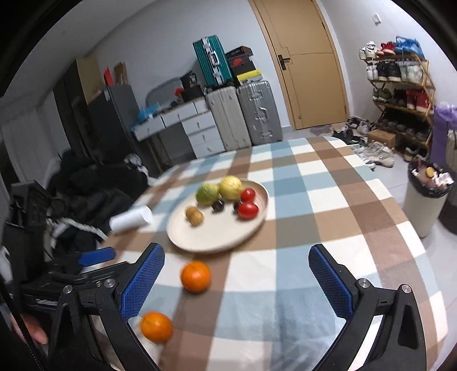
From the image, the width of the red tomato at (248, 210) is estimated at 3.6 centimetres.
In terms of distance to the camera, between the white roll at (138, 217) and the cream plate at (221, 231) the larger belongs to the white roll.
